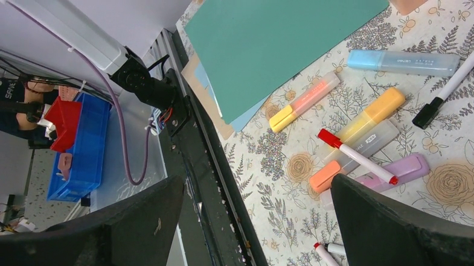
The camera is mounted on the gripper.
distance from camera to the leaf-printed cloth at (463,193)? Answer in mm. No need to be exact. Just the number. 240
right shift needed to reach the red-capped marker at (333,141)? Write 1 for yes and 0 for no. 1
In this wrist-cam shot, is the leaf-printed cloth at (463,193) right of the fingers? Write 1 for yes and 0 for no. 1
Lateral shift needed to align the end effector with the thin teal plastic folder at (260,38)? Answer in mm. No need to be exact. Just the number. Positive means left. -4
what's the forward distance to the thin teal plastic folder at (260,38) from the fingertips along the gripper's pointing direction
Answer in mm. No need to be exact. Just the number. 371
